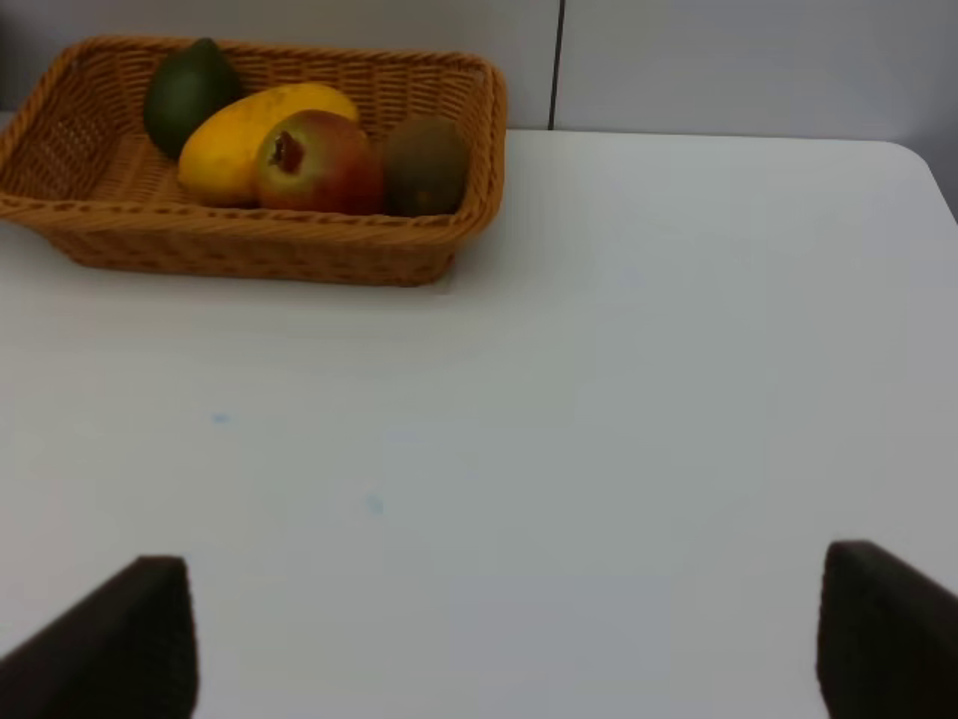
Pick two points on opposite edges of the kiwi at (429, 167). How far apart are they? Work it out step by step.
True size: about 5.1 cm
Opposite edges: (385, 167), (467, 167)
Apparent size = 467 - 385 = 82 px
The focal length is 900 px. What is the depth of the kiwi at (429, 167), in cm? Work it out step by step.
Depth = focal length * true size / apparent size = 900 * 5.1 / 82 = 56.0 cm
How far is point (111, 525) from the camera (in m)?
0.437
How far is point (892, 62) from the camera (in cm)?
63.0
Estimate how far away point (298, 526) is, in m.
0.439
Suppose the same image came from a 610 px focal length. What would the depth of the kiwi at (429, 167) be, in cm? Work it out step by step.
Depth = focal length * true size / apparent size = 610 * 5.1 / 82 = 37.9 cm
